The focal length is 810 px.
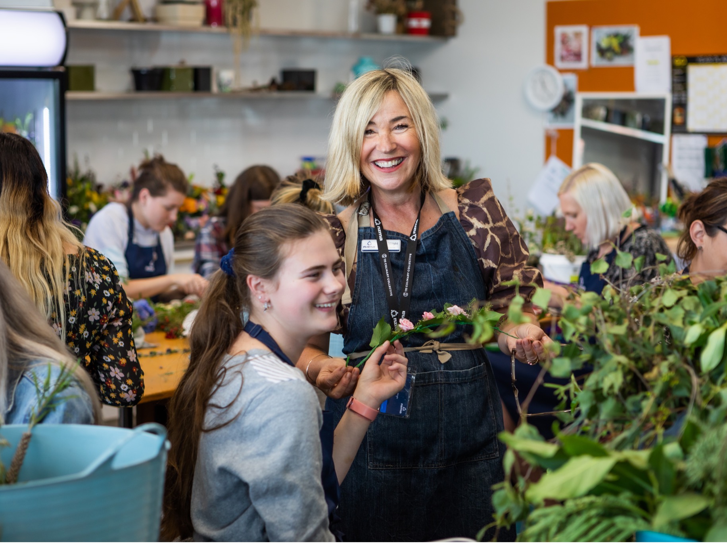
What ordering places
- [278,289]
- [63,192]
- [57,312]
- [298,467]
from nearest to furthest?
[298,467] → [278,289] → [57,312] → [63,192]

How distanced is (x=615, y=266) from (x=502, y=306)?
152 centimetres

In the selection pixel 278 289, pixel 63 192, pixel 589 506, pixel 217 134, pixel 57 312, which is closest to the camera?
pixel 589 506

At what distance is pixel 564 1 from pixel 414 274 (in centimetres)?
476

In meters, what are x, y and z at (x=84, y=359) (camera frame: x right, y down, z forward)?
(-0.76, 0.24, 2.20)

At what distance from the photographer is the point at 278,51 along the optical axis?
6190 mm

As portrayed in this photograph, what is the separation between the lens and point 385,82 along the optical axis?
188 cm

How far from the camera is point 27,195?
201 cm

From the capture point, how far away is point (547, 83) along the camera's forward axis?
6.16 metres

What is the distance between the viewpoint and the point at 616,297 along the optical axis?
1.16 m

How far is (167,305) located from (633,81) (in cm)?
395

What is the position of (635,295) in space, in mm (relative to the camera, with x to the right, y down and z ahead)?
(420, 35, 1254)

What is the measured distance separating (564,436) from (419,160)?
110 cm

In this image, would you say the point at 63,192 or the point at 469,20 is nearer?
the point at 63,192

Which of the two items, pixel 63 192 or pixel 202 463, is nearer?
pixel 202 463

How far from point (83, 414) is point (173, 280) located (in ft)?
7.82

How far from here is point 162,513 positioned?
1547mm

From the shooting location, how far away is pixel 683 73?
5.75 m

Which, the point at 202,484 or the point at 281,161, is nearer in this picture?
the point at 202,484

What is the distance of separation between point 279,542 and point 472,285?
0.83 metres

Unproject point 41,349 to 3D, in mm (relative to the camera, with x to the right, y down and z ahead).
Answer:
(-536, 128, 1340)

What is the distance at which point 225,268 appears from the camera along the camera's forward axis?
5.51 feet

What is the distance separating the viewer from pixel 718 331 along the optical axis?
1019 mm
